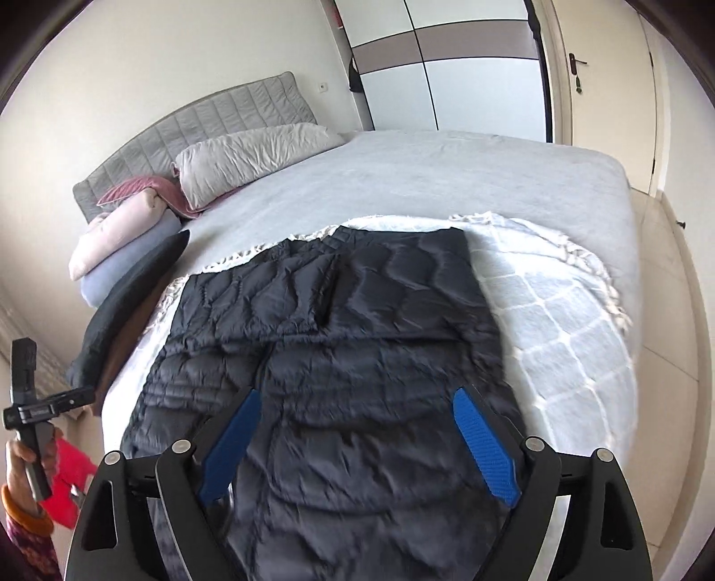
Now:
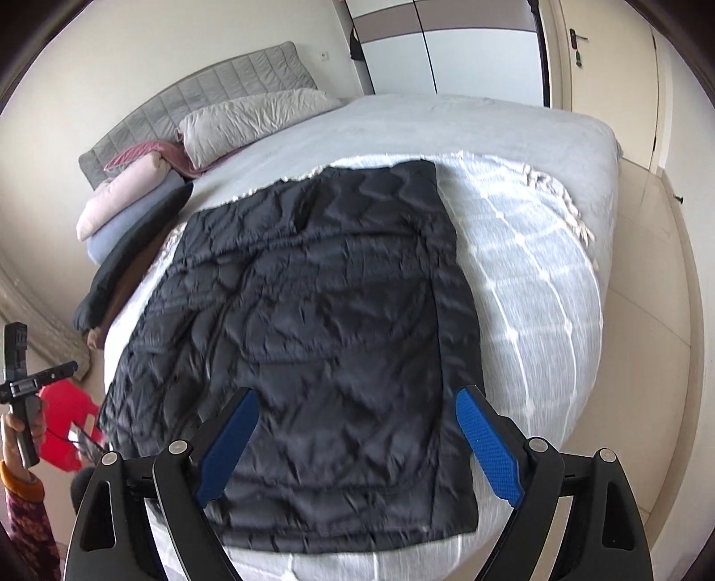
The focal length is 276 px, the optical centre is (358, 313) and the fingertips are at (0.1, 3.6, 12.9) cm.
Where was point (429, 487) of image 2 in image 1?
out of view
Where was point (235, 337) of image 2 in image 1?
[259, 461]
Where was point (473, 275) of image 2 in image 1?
[521, 390]
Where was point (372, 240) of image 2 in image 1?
[411, 351]
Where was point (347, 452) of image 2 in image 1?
out of view
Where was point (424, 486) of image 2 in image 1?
out of view
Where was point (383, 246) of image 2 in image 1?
[424, 359]
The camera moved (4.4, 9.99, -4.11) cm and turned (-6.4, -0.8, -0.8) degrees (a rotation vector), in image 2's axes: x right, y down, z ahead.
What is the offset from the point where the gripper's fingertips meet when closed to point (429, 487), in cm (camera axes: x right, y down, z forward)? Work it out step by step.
In image 1: out of view, so can't triangulate
Depth ≈ 14.9 cm
Right of the camera ≈ 4.6 cm
Down from the camera ≈ 11.3 cm
Offset = (right, down, depth) − fingertips = (4.6, 11.3, 14.9) − (0.1, 3.6, 12.9) = (4.5, 7.7, 2.0) cm
Between the fingers? no
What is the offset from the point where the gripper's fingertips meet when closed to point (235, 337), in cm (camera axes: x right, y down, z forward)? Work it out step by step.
In image 1: (259, 461)
Lens distortion: too large to triangulate
Depth ≈ 29.7 cm
Right of the camera ≈ -14.2 cm
Down from the camera ≈ 2.8 cm
Offset = (right, down, depth) − fingertips = (-14.2, 2.8, 29.7) − (0.1, 3.6, 12.9) = (-14.3, -0.8, 16.8) cm
Between the fingers? no
